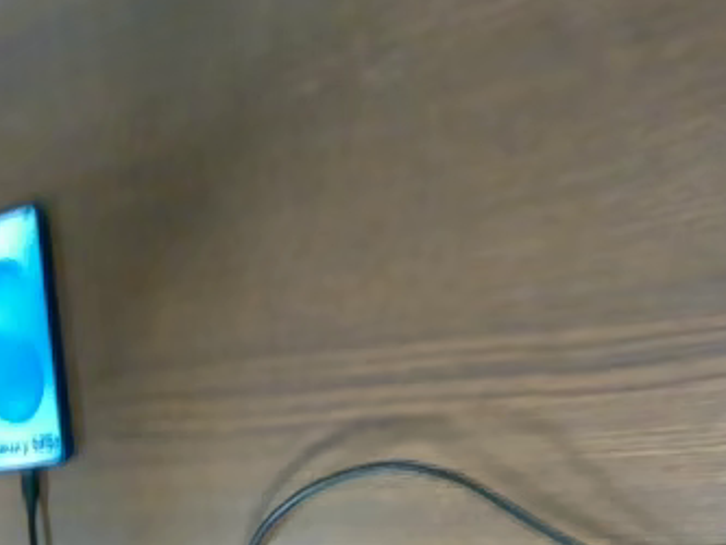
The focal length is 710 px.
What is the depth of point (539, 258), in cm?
31.1
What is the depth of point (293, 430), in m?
0.363
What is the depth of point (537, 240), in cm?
31.2
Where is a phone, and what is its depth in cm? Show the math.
Pixel: (5, 245)
Edges: (0, 211), (28, 467)
Apparent size = sqrt((28 - 0)^2 + (467 - 211)^2) = 258 px
True size ≈ 16.1 cm
Depth = focal length * true size / apparent size = 710 * 16.1 / 258 = 44.3 cm
